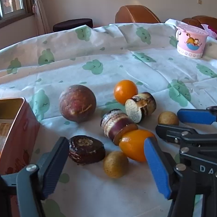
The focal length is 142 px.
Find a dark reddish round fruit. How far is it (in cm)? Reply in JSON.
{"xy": [77, 103], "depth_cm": 16.1}
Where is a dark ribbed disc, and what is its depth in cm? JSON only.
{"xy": [86, 150], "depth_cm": 12.9}
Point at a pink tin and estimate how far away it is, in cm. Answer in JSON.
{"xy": [27, 123], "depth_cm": 15.0}
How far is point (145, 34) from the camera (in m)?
0.378
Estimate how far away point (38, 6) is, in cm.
159.9
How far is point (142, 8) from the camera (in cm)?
118.1
